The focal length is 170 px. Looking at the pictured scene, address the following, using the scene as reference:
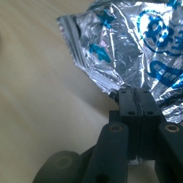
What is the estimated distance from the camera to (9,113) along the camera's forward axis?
0.436ft

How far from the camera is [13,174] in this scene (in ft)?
0.37

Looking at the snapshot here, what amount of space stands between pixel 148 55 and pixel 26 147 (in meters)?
0.11

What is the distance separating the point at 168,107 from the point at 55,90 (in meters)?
0.09

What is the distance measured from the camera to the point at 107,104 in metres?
0.11

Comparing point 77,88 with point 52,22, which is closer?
point 77,88

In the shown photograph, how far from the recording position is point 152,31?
0.12 meters

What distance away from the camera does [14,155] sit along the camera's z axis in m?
0.12

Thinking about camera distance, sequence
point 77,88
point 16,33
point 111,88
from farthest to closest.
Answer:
1. point 16,33
2. point 77,88
3. point 111,88

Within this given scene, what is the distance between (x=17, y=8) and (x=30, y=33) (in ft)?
0.16

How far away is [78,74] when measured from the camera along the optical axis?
142 mm

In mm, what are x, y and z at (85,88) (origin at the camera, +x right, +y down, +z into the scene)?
(-4, -3, 128)

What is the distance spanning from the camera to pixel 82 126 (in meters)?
0.12

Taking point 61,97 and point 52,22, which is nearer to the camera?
point 61,97

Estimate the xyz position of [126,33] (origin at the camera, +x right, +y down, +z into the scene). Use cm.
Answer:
(2.7, -4.4, 12.5)

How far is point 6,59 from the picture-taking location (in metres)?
0.16

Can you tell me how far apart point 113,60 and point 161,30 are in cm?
4.7
